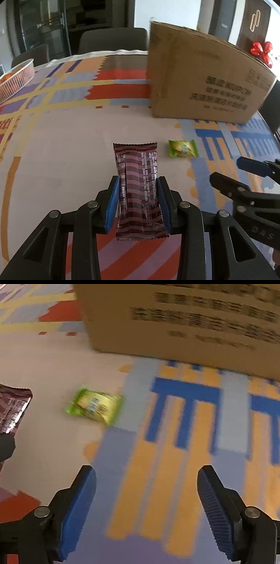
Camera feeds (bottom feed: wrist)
Of the cardboard box @ (215, 291) and the green packet @ (96, 406), nearest the camera position is the cardboard box.
Measured across, the green packet @ (96, 406) comes to 2 cm.
